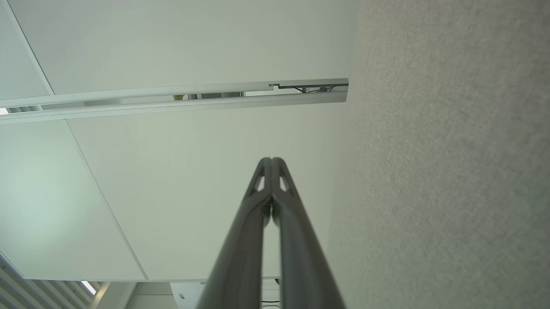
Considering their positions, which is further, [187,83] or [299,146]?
[299,146]

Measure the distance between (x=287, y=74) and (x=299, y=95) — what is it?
0.274 ft

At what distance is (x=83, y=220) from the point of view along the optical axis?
923mm

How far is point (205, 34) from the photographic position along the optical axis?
2.033 ft

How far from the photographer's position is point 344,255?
15.78 inches

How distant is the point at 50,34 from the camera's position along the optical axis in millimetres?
599

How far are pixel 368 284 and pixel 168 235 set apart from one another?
103.5 centimetres

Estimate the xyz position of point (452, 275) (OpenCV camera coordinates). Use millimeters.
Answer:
(129, 90, 147)

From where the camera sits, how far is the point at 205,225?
102.4 centimetres

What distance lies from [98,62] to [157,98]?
19.7 centimetres

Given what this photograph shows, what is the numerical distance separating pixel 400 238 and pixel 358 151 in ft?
0.447

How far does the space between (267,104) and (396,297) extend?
62.0cm

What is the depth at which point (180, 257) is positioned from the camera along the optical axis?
115.1cm

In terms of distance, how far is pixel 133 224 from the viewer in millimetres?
1001

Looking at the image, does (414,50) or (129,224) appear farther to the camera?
(129,224)

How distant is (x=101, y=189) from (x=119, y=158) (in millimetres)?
191

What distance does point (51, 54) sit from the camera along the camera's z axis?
0.627 m

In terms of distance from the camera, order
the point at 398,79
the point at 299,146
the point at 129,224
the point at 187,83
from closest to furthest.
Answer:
1. the point at 398,79
2. the point at 187,83
3. the point at 299,146
4. the point at 129,224

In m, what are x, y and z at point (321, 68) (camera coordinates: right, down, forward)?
(0.152, -0.273, 0.681)

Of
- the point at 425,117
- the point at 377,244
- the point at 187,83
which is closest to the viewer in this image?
the point at 425,117

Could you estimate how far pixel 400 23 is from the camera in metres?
0.194

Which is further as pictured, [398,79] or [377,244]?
[377,244]

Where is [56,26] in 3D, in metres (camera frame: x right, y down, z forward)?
(-0.647, -0.375, 0.589)
